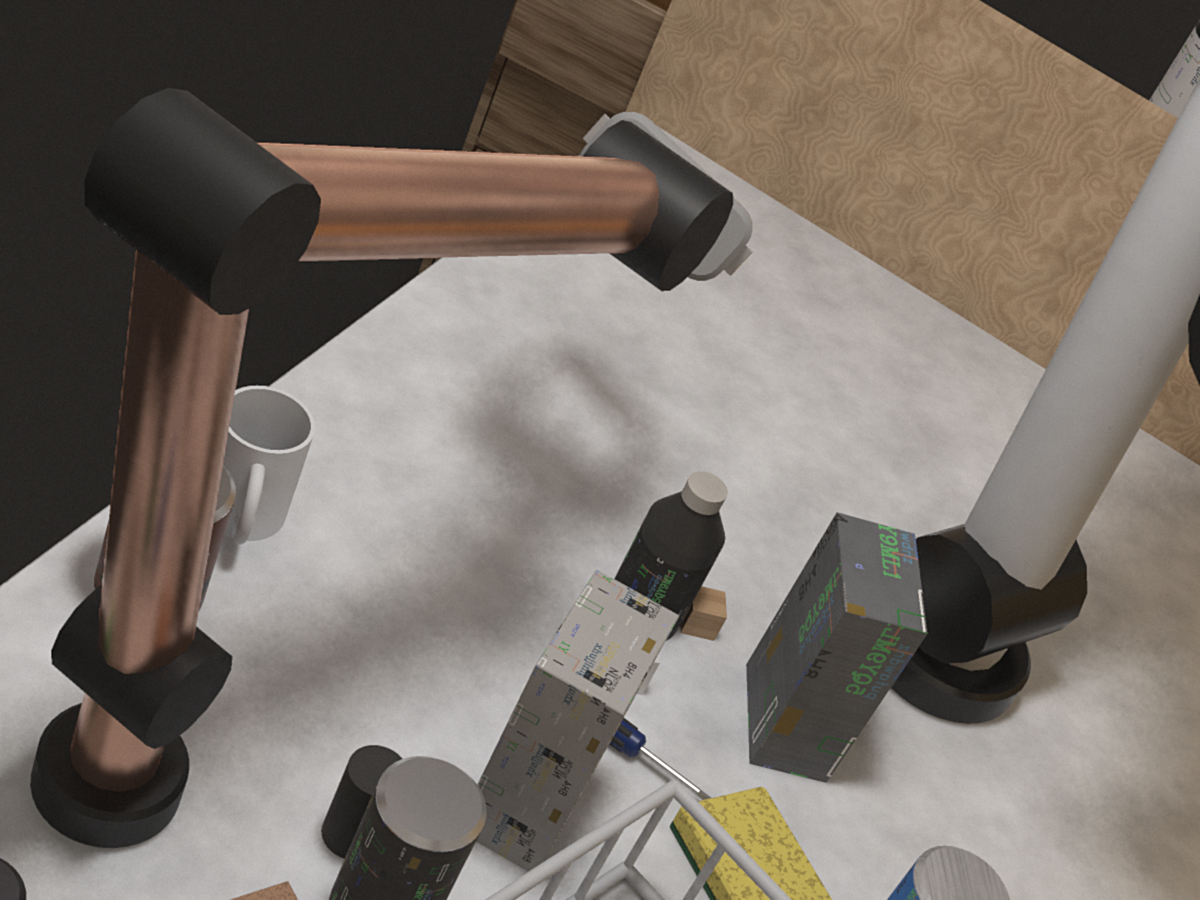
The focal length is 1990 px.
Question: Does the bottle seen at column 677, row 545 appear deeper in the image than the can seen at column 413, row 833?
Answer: yes

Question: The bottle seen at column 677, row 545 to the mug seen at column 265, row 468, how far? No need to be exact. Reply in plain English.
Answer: Taking depth into account, the bottle seen at column 677, row 545 and the mug seen at column 265, row 468 are 1ft apart.

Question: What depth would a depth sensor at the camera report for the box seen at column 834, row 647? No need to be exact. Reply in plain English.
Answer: Measured from the camera, the box seen at column 834, row 647 is 4ft away.

